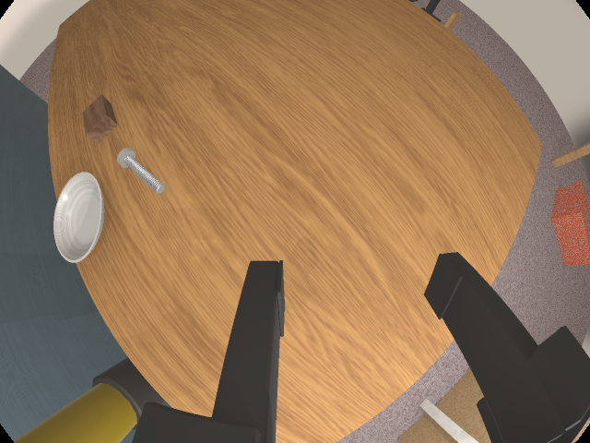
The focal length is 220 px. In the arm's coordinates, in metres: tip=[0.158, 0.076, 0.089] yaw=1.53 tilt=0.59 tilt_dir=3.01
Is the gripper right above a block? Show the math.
Block: at (99, 119)
Spot straight below the gripper: (316, 266)
Gap right in the picture: about -0.279 m
Gap up in the picture: about 0.173 m
Picture right, in the arm's axes = (cos(yaw), sin(yaw)) = (cos(1.53), sin(1.53)) = (0.041, 0.999)
Picture up, in the arm's axes = (-sin(yaw), cos(yaw)) = (-0.999, 0.041)
Move = gap right * picture right + gap up * picture up = -0.279 * (0.041, 0.999) + 0.173 * (-0.999, 0.041) = (-0.184, -0.272) m
Target = tip + move = (0.158, 0.076) + (-0.184, -0.272) = (-0.026, -0.196) m
Length of the move = sqrt((-0.184)^2 + (-0.272)^2) = 0.328 m
Lined up (within 0.02 m)? 0.328 >= 0.02, so no
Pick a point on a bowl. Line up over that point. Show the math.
Bowl: at (78, 217)
Spot straight below the gripper: (316, 266)
Gap right in the picture: about -0.305 m
Gap up in the picture: about 0.047 m
Picture right, in the arm's axes = (cos(yaw), sin(yaw)) = (cos(1.53), sin(1.53)) = (0.041, 0.999)
Picture up, in the arm's axes = (-sin(yaw), cos(yaw)) = (-0.999, 0.041)
Move = gap right * picture right + gap up * picture up = -0.305 * (0.041, 0.999) + 0.047 * (-0.999, 0.041) = (-0.059, -0.303) m
Target = tip + move = (0.158, 0.076) + (-0.059, -0.303) = (0.099, -0.227) m
Length of the move = sqrt((-0.059)^2 + (-0.303)^2) = 0.309 m
Lined up to begin with (within 0.02 m)? 0.309 >= 0.02, so no
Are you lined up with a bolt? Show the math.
Bolt: at (149, 179)
Spot straight below the gripper: (316, 266)
Gap right in the picture: about -0.173 m
Gap up in the picture: about 0.084 m
Picture right, in the arm's axes = (cos(yaw), sin(yaw)) = (cos(1.53), sin(1.53)) = (0.041, 0.999)
Picture up, in the arm's axes = (-sin(yaw), cos(yaw)) = (-0.999, 0.041)
Move = gap right * picture right + gap up * picture up = -0.173 * (0.041, 0.999) + 0.084 * (-0.999, 0.041) = (-0.091, -0.169) m
Target = tip + move = (0.158, 0.076) + (-0.091, -0.169) = (0.067, -0.093) m
Length of the move = sqrt((-0.091)^2 + (-0.169)^2) = 0.192 m
Lined up (within 0.02 m)? 0.192 >= 0.02, so no
